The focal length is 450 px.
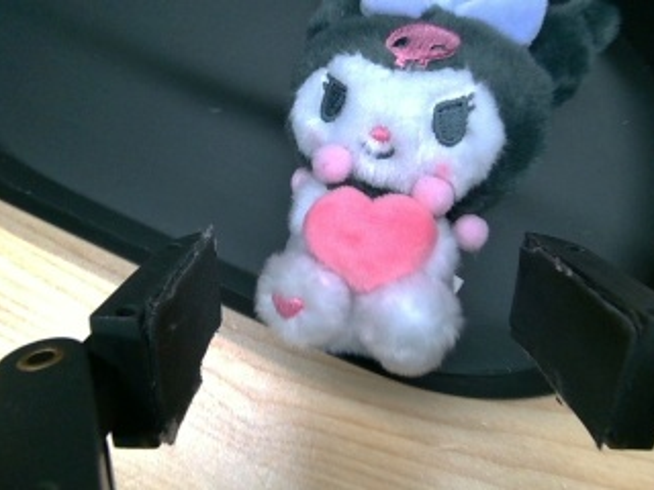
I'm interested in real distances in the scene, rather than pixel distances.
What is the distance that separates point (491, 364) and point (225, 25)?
0.154 m

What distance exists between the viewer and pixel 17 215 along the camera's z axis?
0.536 feet

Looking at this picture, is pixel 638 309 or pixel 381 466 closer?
pixel 638 309

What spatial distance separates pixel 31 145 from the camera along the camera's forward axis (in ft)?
0.540

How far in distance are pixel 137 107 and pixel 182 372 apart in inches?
4.71

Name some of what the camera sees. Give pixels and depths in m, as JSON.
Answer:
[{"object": "small plush toy", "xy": [389, 174], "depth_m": 0.109}, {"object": "black oval tray", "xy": [52, 123], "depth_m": 0.165}]

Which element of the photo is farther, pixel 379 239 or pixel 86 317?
pixel 86 317

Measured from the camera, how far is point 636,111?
15.5 cm

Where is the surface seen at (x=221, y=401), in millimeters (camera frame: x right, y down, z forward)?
(-36, 53, 152)

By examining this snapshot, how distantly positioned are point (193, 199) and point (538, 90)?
0.374 ft

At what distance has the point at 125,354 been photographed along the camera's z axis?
6.8 centimetres

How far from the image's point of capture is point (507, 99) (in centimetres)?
10.7

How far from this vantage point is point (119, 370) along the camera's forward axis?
69 mm

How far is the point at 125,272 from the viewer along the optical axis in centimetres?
15.9

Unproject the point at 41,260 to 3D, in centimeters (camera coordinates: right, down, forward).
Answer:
(-10.3, 0.6, 16.1)

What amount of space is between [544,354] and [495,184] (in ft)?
0.154

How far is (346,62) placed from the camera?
110mm

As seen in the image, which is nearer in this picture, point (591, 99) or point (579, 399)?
point (579, 399)
